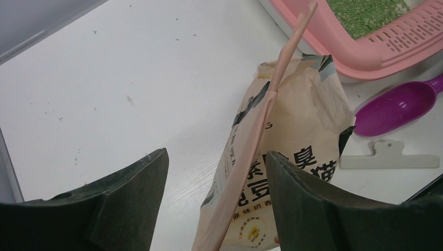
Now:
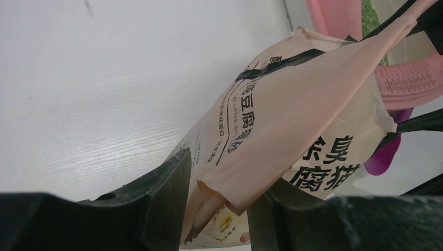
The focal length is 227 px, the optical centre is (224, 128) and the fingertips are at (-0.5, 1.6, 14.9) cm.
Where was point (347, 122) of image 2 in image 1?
[296, 141]
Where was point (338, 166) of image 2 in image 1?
[312, 168]
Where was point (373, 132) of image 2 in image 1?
[327, 135]
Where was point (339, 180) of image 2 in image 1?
[323, 177]
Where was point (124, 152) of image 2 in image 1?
[184, 192]
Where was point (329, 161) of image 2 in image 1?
[301, 168]
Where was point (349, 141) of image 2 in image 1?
[309, 150]
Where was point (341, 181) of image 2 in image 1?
[327, 177]
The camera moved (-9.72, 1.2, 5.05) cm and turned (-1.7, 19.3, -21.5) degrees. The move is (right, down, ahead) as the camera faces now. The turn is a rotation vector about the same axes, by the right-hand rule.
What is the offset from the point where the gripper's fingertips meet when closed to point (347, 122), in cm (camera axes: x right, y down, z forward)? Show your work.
In image 1: (296, 141)
Lens distortion: small
With the camera's turn undone = (296, 141) rotated by (1.7, -19.3, 21.5) degrees = (211, 144)
Shift in x = 211 − 347 = -136 px
Pixels from centre = 211 − 224 = -13 px
Depth = (focal length × move right − pixels from centre × move ahead) / shift = (227 × (-9.72) − (-13) × 5.05) / (-136) = (-2206.44 − (-65.65)) / (-136) = -2140.79 / (-136) = 15.7 cm
Right of the camera = (x − centre x) × depth / focal length = (347 − 224) × 15.7 / 227 = 8.5 cm
Down from the camera = (y − centre y) × depth / focal length = (122 − 128) × 15.7 / 227 = -0.4 cm
Offset = (right, down, depth) − fingertips = (8.5, -0.4, 15.7) − (-0.5, 1.6, 14.9) = (9.0, -2.0, 0.8) cm
Between the fingers? no
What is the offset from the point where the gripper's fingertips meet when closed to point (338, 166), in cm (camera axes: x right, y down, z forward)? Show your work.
In image 1: (312, 168)
Lens distortion: small
With the camera's turn undone = (312, 168) rotated by (1.7, -19.3, 21.5) degrees = (215, 173)
Shift in x = 215 − 338 = -123 px
Pixels from centre = 215 − 224 = -9 px
Depth = (focal length × move right − pixels from centre × move ahead) / shift = (227 × (-9.72) − (-9) × 5.05) / (-123) = (-2206.44 − (-45.45)) / (-123) = -2160.99 / (-123) = 17.6 cm
Right of the camera = (x − centre x) × depth / focal length = (338 − 224) × 17.6 / 227 = 8.8 cm
Down from the camera = (y − centre y) × depth / focal length = (166 − 128) × 17.6 / 227 = 2.9 cm
Offset = (right, down, depth) − fingertips = (8.8, 2.9, 17.6) − (-0.5, 1.6, 14.9) = (9.3, 1.3, 2.7) cm
Between the fingers? no
